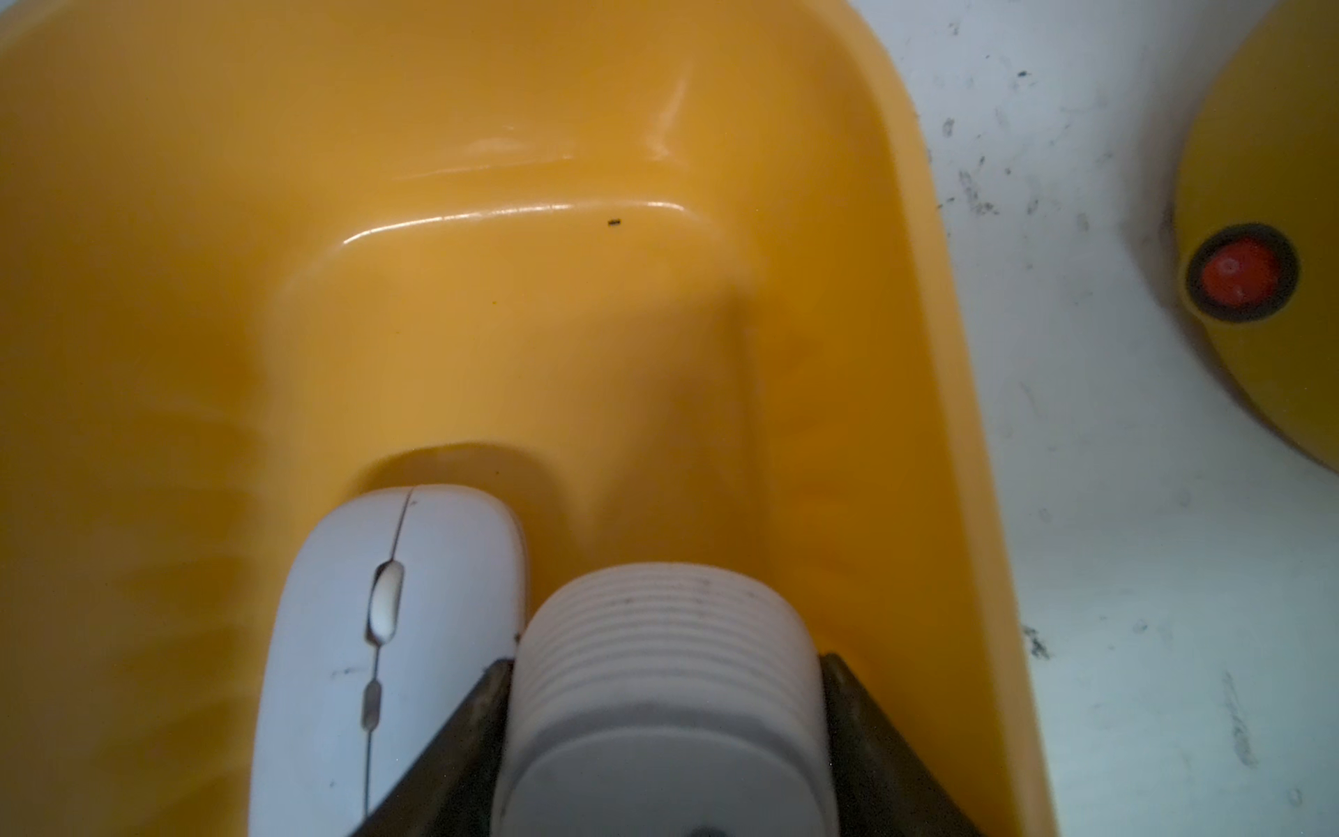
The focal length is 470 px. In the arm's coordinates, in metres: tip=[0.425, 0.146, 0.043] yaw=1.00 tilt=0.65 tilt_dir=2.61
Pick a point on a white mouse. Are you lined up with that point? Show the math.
White mouse: pixel (454, 614)
Spot straight below the gripper: (668, 680)
Gap right in the picture ≈ -0.048 m
Gap up in the picture ≈ 0.010 m
Picture right, in the arm's axes = (cos(yaw), sin(yaw)) = (cos(1.00), sin(1.00)) = (0.540, 0.841)
Picture up, in the arm's axes = (-sin(yaw), cos(yaw)) = (-0.841, 0.540)
Move = gap right × picture right + gap up × picture up = -0.048 × (0.540, 0.841) + 0.010 × (-0.841, 0.540) = (-0.034, -0.035) m
New position = tip + move = (0.425, 0.146) + (-0.034, -0.035) = (0.391, 0.111) m
Length of the move = √((-0.034)² + (-0.035)²) = 0.049 m
Lined up (within 0.02 m)? 0.049 ≥ 0.02, so no
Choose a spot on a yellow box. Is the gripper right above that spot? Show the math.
Yellow box: pixel (508, 326)
Spot straight below the gripper: (668, 680)
Gap right in the picture ≈ -0.047 m
Gap up in the picture ≈ 0.079 m
Picture right, in the arm's axes = (cos(yaw), sin(yaw)) = (cos(1.00), sin(1.00)) = (0.540, 0.841)
Picture up, in the arm's axes = (-sin(yaw), cos(yaw)) = (-0.841, 0.540)
Move = gap right × picture right + gap up × picture up = -0.047 × (0.540, 0.841) + 0.079 × (-0.841, 0.540) = (-0.092, 0.003) m
New position = tip + move = (0.425, 0.146) + (-0.092, 0.003) = (0.333, 0.149) m
Length of the move = √((-0.092)² + 0.003²) = 0.092 m
Lined up (within 0.02 m)? 0.092 ≥ 0.02, so no
